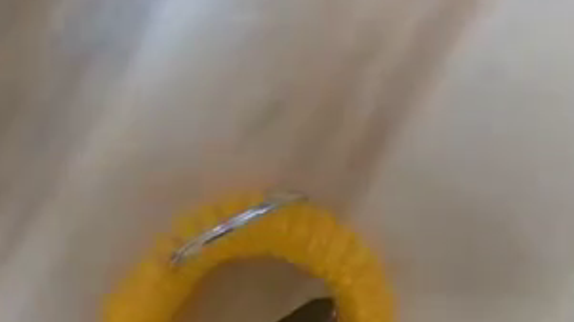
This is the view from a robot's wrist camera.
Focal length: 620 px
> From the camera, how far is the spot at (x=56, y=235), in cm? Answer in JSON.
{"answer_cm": 11}
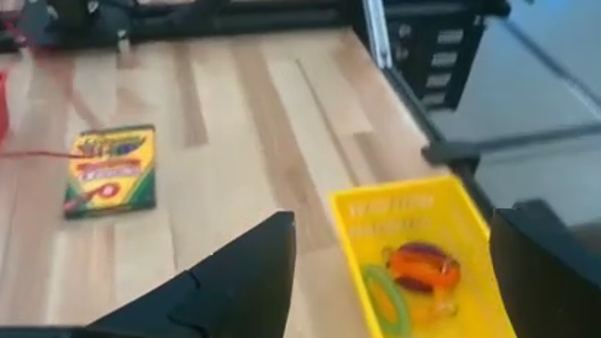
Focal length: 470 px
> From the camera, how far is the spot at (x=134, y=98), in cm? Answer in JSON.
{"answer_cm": 55}
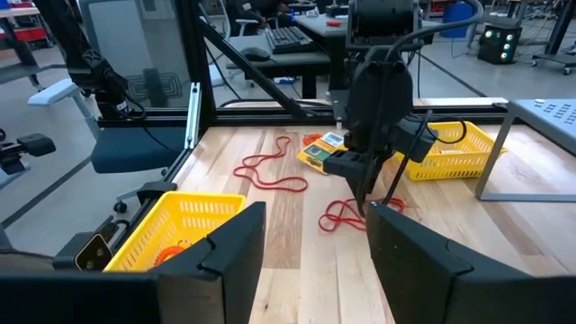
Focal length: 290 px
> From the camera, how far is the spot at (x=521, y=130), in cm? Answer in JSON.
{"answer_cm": 63}
